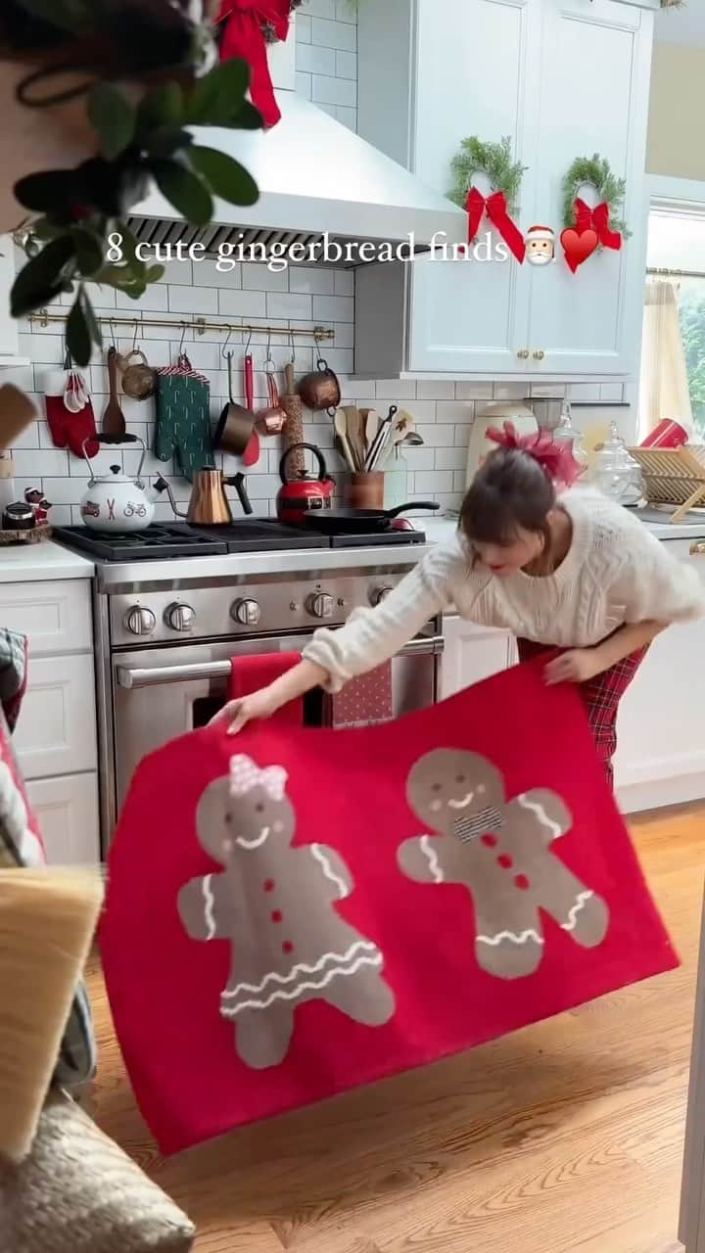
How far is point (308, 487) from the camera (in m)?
3.156
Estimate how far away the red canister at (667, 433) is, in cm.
375.4
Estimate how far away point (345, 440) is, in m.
3.385
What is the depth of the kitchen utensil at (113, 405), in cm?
306.6
